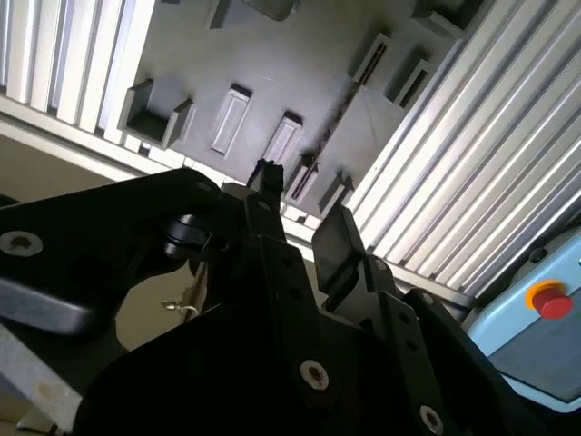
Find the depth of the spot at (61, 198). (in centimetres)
Roughly 8 centimetres

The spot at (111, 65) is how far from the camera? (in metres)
Roughly 0.28 metres

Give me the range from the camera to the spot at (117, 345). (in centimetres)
Roughly 7 centimetres

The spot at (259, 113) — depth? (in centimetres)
Roughly 29 centimetres

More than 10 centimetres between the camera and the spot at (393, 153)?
Yes

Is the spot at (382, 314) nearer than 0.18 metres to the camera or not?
Yes

